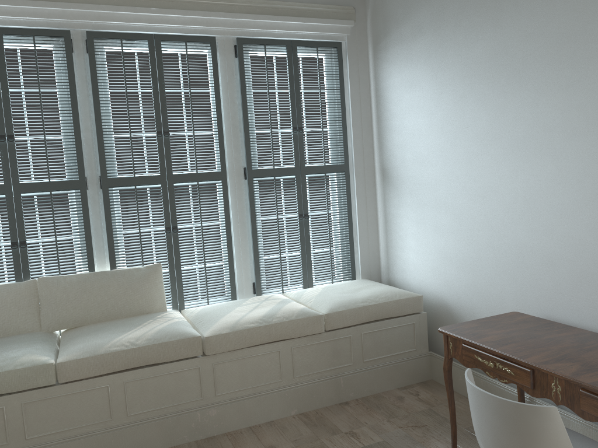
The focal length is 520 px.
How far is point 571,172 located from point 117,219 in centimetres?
276

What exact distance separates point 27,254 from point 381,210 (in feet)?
8.55

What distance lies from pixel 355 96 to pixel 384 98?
10.4 inches

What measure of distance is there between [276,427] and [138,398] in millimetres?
836

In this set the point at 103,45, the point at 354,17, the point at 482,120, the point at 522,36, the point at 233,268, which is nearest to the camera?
the point at 522,36

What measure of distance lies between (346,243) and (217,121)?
4.62ft

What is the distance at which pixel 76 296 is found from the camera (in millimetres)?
3306

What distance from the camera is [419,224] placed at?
3790mm

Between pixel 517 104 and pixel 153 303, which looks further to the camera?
pixel 153 303

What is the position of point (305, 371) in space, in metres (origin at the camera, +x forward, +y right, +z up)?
(3.30, 0.04, -0.94)

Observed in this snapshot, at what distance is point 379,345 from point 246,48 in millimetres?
2359

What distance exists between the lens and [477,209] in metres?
3.22

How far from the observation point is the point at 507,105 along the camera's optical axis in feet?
9.59

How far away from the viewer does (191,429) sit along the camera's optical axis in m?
3.02

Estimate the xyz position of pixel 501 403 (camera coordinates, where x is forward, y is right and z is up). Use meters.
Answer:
(1.72, 0.67, -0.60)

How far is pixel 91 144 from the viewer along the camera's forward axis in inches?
137

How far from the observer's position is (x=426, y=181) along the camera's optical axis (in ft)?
12.0

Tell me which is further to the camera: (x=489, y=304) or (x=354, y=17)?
(x=354, y=17)

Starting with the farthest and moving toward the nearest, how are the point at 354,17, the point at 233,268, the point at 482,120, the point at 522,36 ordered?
the point at 354,17 → the point at 233,268 → the point at 482,120 → the point at 522,36

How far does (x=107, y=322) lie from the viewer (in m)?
3.33

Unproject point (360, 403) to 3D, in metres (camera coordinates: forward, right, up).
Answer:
(3.37, 0.40, -1.17)

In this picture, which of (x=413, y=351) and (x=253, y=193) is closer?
(x=413, y=351)

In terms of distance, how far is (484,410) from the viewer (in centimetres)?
179
